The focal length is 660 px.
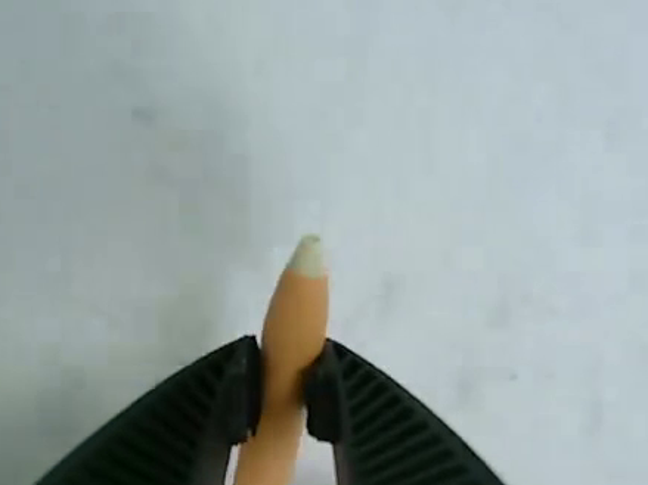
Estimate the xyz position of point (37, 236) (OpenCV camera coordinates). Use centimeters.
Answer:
(-7.3, -0.2, 17.0)

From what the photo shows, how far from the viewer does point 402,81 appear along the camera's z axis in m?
0.166

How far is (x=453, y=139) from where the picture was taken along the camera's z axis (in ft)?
0.552

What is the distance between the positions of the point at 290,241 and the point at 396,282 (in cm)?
3.0

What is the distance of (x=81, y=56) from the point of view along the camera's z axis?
165 millimetres

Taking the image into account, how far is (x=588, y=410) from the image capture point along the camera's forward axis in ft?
0.579

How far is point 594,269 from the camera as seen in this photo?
173 mm

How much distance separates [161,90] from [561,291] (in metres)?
0.114

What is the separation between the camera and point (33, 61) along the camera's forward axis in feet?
0.540

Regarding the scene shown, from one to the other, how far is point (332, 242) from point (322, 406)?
0.187 ft

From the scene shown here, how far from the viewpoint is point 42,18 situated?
16.3 centimetres

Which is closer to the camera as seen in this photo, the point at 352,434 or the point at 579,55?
the point at 352,434

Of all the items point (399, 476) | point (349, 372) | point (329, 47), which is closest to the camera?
point (399, 476)

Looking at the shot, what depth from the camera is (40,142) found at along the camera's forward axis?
16.7 cm

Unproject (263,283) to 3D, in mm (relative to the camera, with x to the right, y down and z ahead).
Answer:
(-16, 11, 172)

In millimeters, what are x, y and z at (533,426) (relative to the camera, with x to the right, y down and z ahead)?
(55, 49, 177)

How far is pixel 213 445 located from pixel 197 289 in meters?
0.071

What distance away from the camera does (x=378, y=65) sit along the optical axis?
166mm

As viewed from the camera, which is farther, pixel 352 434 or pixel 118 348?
pixel 118 348

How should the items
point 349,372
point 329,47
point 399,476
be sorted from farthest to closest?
1. point 329,47
2. point 349,372
3. point 399,476

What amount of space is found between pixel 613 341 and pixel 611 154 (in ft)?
0.159

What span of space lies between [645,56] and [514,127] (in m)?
0.036

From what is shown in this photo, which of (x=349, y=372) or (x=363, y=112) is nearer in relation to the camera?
(x=349, y=372)
